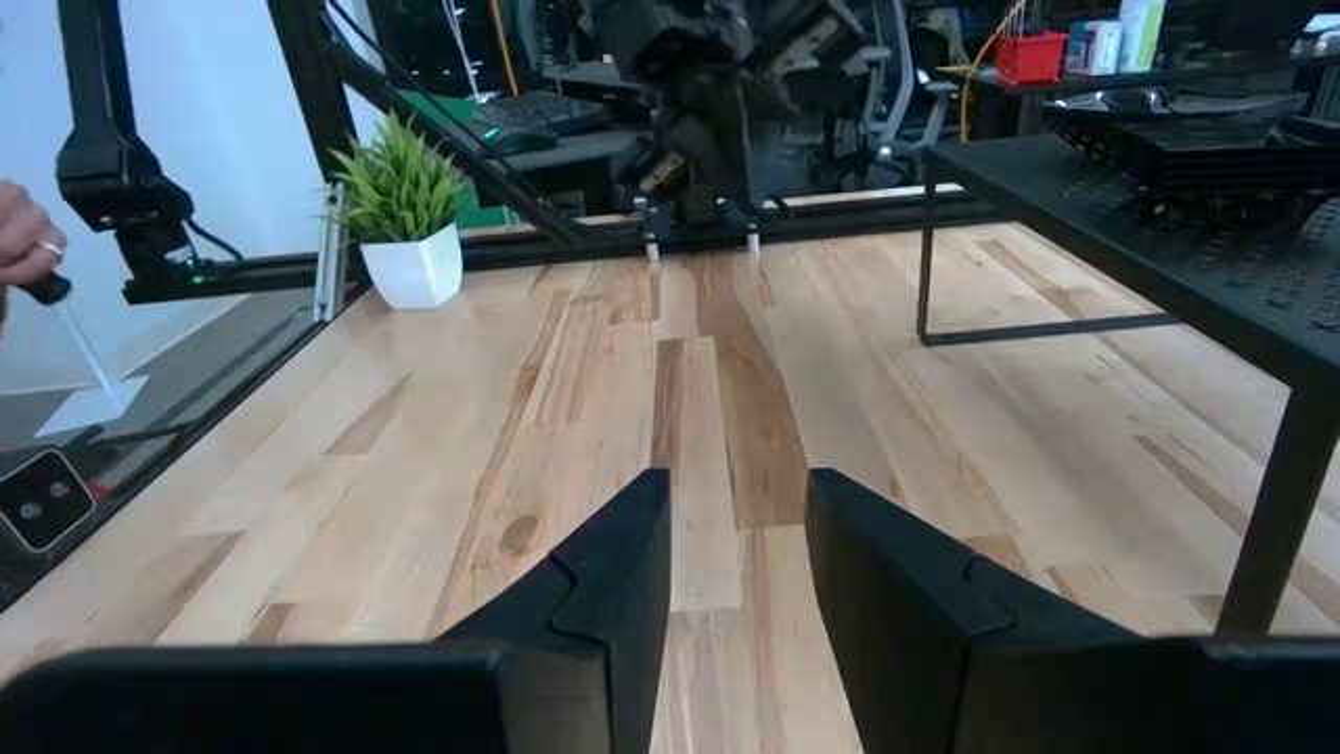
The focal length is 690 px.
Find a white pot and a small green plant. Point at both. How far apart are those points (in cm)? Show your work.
White pot: at (415, 271), depth ≈ 62.0 cm
Small green plant: at (403, 181), depth ≈ 58.1 cm
Gap across the image ≈ 7.1 cm
Depth gap = 62.0 − 58.1 = 3.9 cm
Distance = √(gap across the image² + depth gap²) = √(7.1² + 3.9²) = 8.1 cm
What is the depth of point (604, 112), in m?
1.002
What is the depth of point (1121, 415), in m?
0.394
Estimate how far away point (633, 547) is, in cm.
7.7
